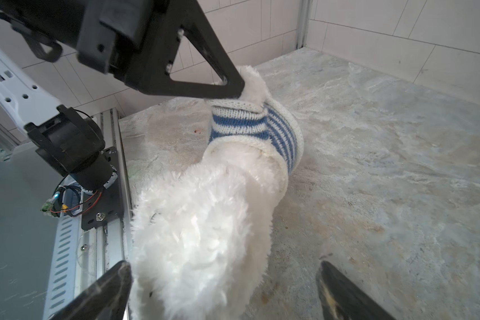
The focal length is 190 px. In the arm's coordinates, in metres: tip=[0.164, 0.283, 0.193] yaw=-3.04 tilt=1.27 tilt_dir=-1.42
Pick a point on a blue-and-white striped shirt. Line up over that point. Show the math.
Blue-and-white striped shirt: pixel (252, 125)
Going straight down, the gripper lands at: (217, 272)
Error right in the image ≈ 0.031 m
Error up in the image ≈ 0.105 m
Image right, in the arm's axes = (cos(yaw), sin(yaw)) = (cos(-3.04), sin(-3.04)) = (-0.995, -0.101)
Image up, in the arm's axes = (-sin(yaw), cos(yaw)) = (0.101, -0.995)
Move = error right × image right + error up × image up = 0.031 × (-0.995, -0.101) + 0.105 × (0.101, -0.995) = (-0.020, -0.108) m
Goal = tip + move = (0.164, 0.283) + (-0.020, -0.108) = (0.144, 0.175) m
Length of the move = √((-0.020)² + (-0.108)²) = 0.110 m
Lined up before the move (within 0.02 m)? 0.110 ≥ 0.02, so no
